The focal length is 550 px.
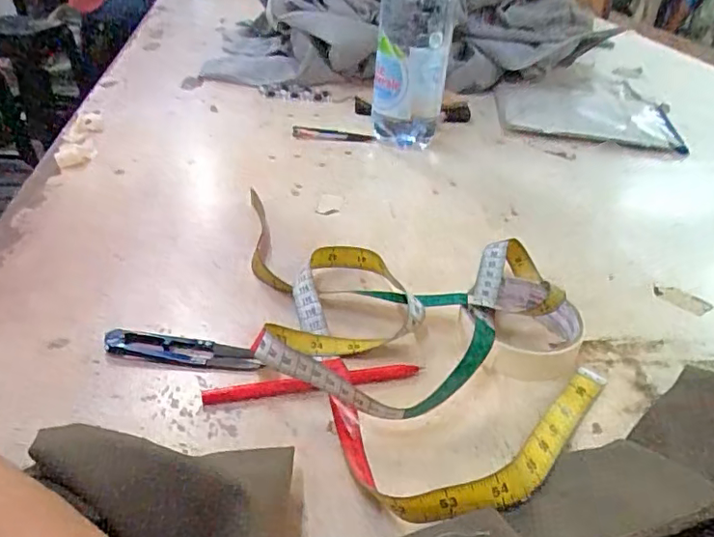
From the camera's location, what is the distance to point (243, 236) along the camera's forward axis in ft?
1.630

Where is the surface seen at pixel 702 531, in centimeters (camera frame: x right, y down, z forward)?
(16.7, 12.7, 26.9)

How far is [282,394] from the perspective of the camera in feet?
1.124

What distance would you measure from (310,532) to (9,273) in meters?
0.323

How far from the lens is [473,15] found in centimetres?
86.3

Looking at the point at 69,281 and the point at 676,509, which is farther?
the point at 69,281

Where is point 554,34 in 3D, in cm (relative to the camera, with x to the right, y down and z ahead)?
(31.0, -36.7, 86.4)

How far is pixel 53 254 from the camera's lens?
45.7cm

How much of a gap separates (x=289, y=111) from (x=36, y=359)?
1.697 feet

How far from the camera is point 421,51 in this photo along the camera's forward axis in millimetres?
620

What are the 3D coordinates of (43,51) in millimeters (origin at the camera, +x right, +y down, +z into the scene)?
(-1373, -950, 2370)

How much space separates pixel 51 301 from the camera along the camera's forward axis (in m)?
0.402

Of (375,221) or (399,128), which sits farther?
(399,128)

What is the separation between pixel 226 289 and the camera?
0.435 metres

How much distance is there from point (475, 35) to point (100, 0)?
6.654 ft

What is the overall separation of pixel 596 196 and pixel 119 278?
1.668 feet

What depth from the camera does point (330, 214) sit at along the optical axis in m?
0.543

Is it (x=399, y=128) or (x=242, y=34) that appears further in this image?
(x=242, y=34)

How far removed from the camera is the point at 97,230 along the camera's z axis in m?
0.487

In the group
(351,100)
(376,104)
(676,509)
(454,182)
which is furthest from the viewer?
(351,100)

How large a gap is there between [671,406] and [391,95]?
466 mm

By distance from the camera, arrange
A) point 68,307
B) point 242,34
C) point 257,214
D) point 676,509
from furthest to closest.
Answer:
point 242,34, point 257,214, point 68,307, point 676,509

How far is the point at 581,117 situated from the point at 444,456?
0.686 metres
